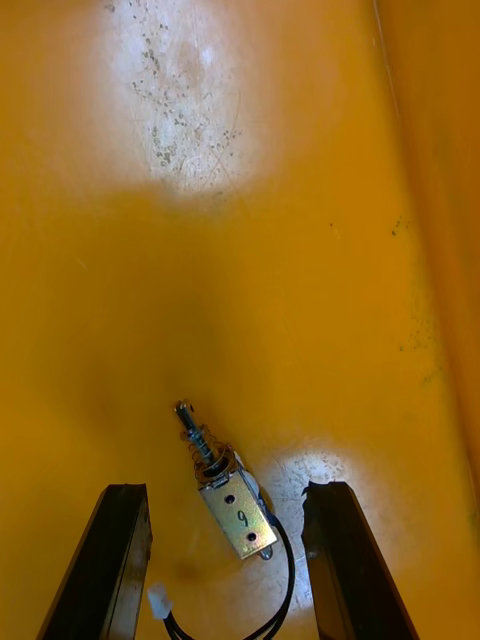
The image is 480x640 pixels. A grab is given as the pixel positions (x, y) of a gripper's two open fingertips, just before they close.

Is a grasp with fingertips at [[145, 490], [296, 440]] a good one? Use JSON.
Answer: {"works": true}

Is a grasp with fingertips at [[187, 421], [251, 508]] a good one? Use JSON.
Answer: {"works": false, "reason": "too_narrow"}

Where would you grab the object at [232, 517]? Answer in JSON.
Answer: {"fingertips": [[166, 495], [273, 437]]}

